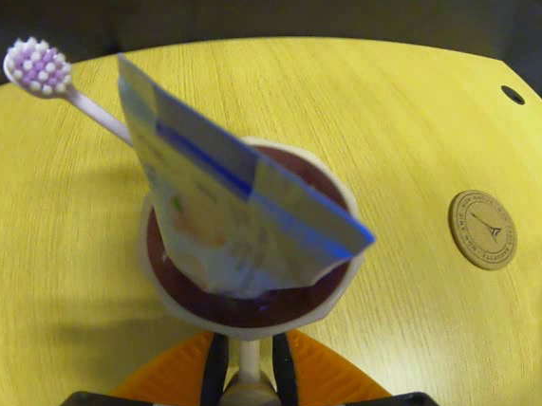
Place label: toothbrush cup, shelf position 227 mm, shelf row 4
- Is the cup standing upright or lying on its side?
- It is standing upright with things sticking out of its top.
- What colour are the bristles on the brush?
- Purple and white
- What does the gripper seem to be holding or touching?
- It seems to be at the white handle of a cup.
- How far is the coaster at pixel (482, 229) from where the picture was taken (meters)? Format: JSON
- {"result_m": 0.241}
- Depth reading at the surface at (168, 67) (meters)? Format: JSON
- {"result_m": 0.298}
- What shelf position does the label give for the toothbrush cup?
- 227 mm
